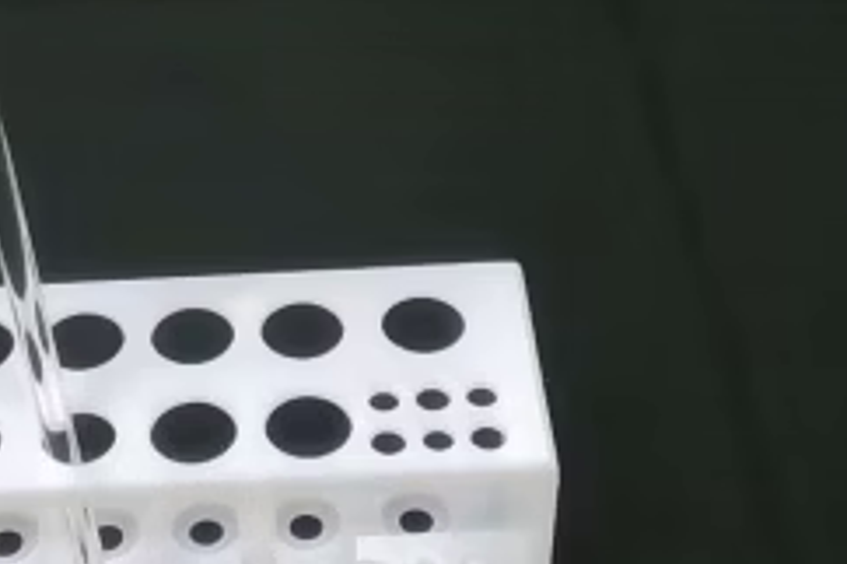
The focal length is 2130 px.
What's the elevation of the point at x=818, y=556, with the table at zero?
~0.0 centimetres
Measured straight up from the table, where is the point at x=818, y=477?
~0.0 centimetres
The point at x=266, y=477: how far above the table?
~9.1 centimetres
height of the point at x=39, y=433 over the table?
~9.1 centimetres
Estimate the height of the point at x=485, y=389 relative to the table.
~9.1 centimetres
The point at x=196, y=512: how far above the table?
~7.7 centimetres
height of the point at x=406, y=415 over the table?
~9.0 centimetres
